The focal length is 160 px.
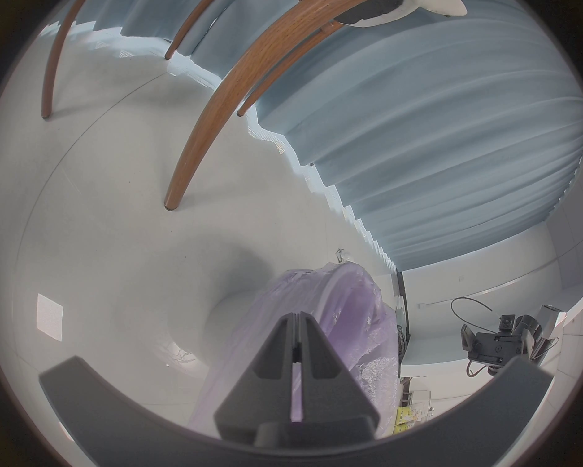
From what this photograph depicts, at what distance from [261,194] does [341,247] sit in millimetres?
506

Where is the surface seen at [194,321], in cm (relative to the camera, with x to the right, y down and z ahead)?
(-16.8, 15.2, 23.0)

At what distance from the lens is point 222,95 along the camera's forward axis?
0.112 metres

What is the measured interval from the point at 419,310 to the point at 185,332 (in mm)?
2867

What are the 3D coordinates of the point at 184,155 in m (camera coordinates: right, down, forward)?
(-0.131, -0.095, 0.163)

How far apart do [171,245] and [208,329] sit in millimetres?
161

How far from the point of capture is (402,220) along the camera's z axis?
103.5 cm

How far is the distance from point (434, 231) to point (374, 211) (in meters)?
0.727

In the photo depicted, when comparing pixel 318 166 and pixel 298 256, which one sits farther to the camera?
pixel 318 166

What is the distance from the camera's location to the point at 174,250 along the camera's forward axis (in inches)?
9.55

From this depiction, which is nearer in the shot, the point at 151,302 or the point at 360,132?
the point at 151,302

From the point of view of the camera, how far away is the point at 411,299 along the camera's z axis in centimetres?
200.6

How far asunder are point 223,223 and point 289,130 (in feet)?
1.594

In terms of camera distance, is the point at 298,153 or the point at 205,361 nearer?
the point at 205,361

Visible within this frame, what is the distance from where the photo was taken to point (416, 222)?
1029 mm

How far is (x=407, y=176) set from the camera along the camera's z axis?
647 mm

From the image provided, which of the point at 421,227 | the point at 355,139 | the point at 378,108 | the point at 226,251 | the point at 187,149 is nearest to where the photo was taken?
the point at 187,149

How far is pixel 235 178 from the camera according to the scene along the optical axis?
0.396 meters

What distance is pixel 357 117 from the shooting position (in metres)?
0.448

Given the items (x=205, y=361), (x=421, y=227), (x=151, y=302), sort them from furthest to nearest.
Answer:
(x=421, y=227)
(x=205, y=361)
(x=151, y=302)

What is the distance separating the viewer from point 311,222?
0.621 meters

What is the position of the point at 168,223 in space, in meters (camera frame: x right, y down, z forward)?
(-0.220, -0.018, 0.245)

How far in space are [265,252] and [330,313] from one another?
315mm
